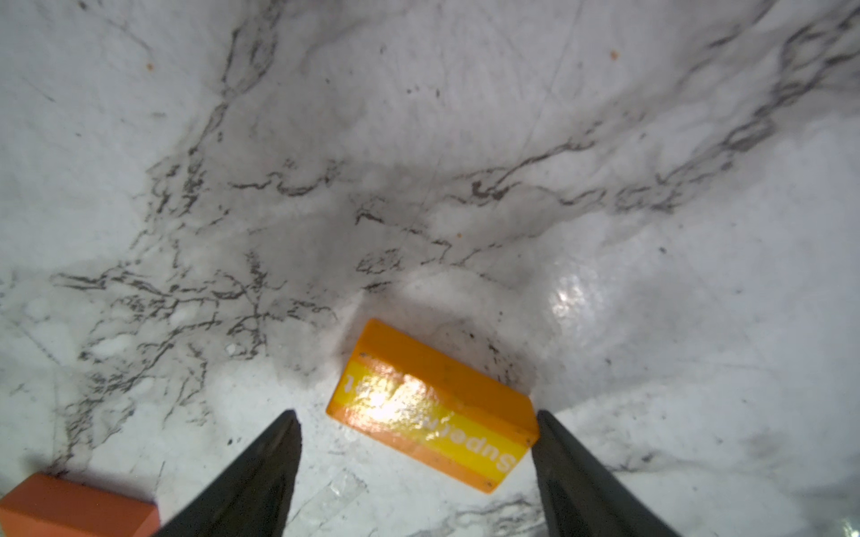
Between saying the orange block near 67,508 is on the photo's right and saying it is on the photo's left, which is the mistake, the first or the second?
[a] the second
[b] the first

[b] the first

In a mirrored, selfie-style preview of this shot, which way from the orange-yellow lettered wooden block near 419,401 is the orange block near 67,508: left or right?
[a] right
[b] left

[a] right

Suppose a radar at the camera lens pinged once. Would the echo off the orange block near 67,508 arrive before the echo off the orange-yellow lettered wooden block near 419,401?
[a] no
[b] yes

[a] no

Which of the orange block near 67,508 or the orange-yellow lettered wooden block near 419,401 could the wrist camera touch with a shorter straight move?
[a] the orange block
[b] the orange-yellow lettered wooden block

[b] the orange-yellow lettered wooden block

